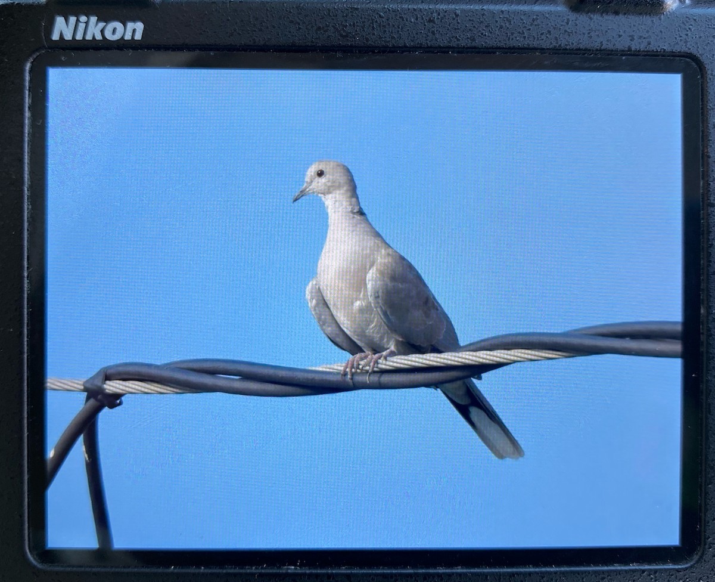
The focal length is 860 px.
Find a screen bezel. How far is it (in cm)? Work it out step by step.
Location: (386, 557)
Opposite edges: (31, 302), (701, 341)
Span in pixels = √((701 − 31)² + (341 − 302)²) = 671 px
Real span ≈ 6.8 cm
Depth = focal length × real span / span in pixels = 860 × 6.8 / 671 = 8.7 cm
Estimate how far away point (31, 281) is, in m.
0.09
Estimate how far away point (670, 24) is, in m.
0.09
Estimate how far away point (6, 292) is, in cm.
8.7
